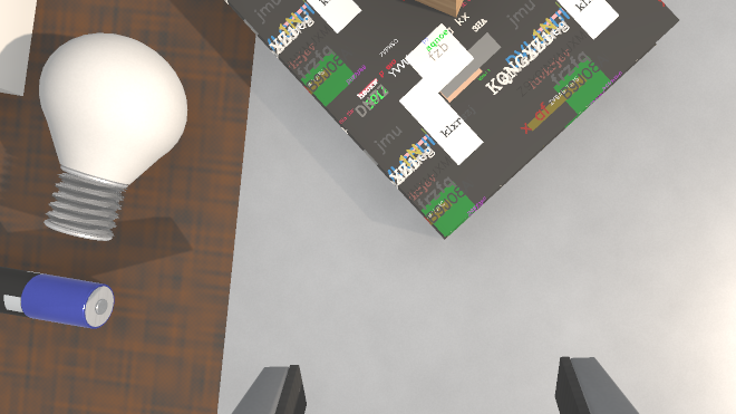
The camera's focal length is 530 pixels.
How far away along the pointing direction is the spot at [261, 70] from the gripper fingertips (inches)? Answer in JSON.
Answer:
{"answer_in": 6.4}
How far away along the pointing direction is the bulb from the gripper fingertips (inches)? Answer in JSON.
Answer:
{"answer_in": 4.2}
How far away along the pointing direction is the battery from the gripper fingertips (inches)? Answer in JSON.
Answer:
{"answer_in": 3.9}
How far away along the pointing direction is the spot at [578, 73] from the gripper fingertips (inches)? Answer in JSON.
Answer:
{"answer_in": 4.9}
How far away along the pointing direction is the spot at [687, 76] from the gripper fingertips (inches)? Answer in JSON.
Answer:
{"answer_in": 5.8}
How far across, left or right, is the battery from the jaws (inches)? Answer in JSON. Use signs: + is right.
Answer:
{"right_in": -6.9}
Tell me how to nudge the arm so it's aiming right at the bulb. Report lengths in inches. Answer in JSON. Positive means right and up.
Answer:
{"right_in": -4.8, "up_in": 1.4}
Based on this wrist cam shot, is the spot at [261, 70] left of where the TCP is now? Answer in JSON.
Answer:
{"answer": true}
